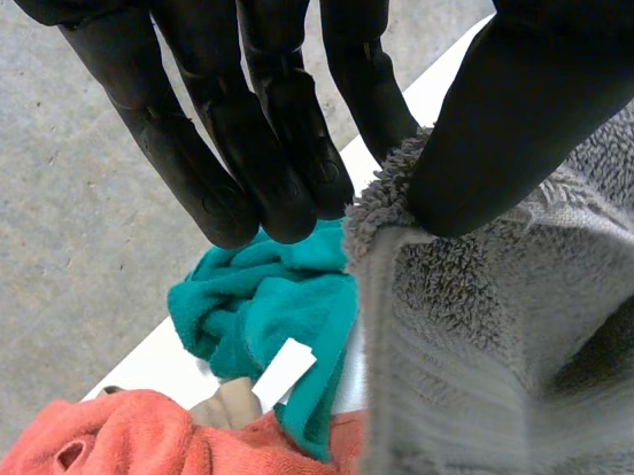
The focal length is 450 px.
From the look of it, pixel <184, 415> is 33cm from the camera.
The range from the camera to pixel <355, 145> is 81cm.
The nearer to the camera, of pixel <349, 142> and pixel <1, 155>, is pixel <1, 155>.
The real-world distance between pixel <1, 155> and pixel <355, 145> is approximately 52cm.
Seen from the camera, pixel <63, 308> lies at a depth of 62cm.
A straight line from pixel <349, 142> to pixel <184, 415> would be 59cm long.
